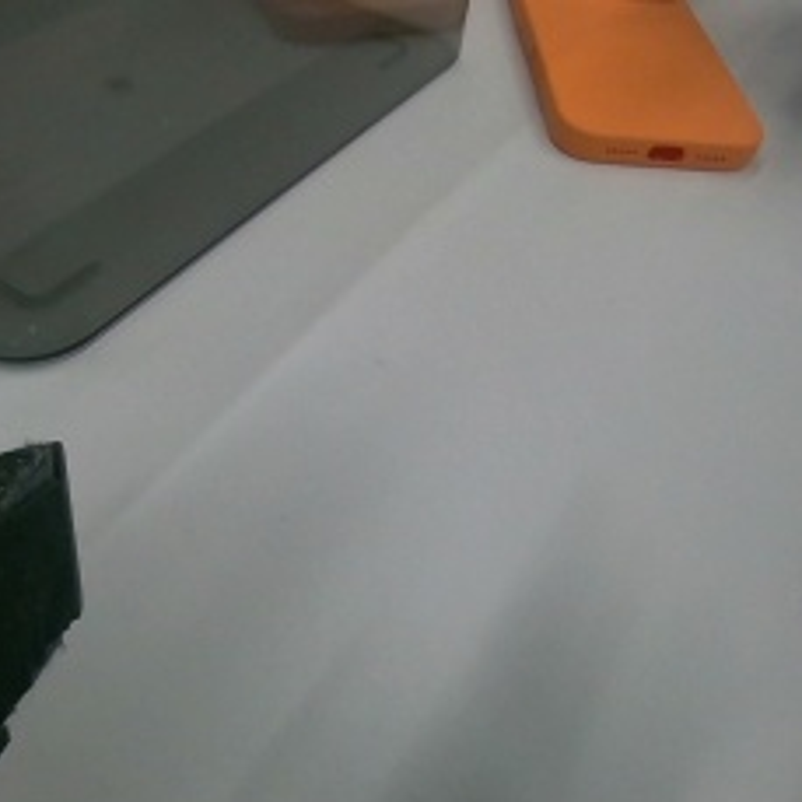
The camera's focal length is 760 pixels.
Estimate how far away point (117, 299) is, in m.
0.20
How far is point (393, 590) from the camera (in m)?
0.16
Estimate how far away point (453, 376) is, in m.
0.20
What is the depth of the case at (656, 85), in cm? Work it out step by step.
Actual size ≈ 7.8 cm
Edges: (534, 85), (737, 85)
Size in pixels = 737 - 534 = 203 px
Distance = focal length * actual size / size in pixels = 760 * 7.8 / 203 = 29.2 cm
